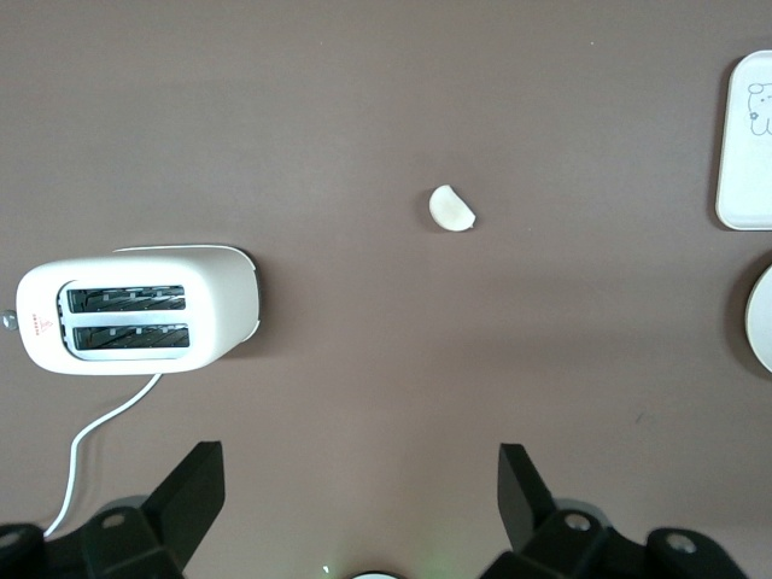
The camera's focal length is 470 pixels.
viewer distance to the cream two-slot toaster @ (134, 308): 539 mm
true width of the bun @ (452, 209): 42 mm
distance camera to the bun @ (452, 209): 606 mm
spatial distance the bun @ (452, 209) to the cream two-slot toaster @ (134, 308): 404 mm
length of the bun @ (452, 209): 63 mm
